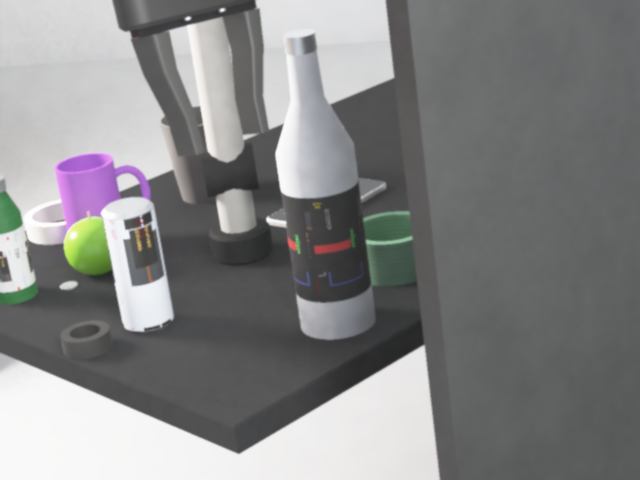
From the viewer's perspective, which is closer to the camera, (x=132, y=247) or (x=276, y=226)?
(x=132, y=247)

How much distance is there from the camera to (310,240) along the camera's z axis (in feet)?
4.720

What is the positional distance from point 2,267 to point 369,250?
41.0 cm

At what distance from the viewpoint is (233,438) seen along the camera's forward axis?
134.2 centimetres

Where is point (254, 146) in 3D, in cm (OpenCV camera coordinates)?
(-9.1, -13.0, 207.8)

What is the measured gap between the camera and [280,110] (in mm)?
4548

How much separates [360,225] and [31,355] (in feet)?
1.259

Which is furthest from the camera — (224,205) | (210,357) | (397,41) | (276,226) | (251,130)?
(276,226)

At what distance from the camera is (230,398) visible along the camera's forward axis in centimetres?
138.7

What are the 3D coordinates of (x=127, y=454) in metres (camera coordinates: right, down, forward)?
(-0.346, 0.386, 2.687)

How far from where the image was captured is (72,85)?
5140 millimetres

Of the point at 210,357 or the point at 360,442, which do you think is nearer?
the point at 210,357

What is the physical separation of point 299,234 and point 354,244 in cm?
5.5

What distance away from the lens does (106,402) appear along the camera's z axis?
2.888 metres

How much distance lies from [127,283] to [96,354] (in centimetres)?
7.8

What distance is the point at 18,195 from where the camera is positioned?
13.506 feet

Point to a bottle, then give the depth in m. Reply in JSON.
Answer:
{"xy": [322, 204], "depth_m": 1.422}

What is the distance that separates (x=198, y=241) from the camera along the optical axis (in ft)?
5.802
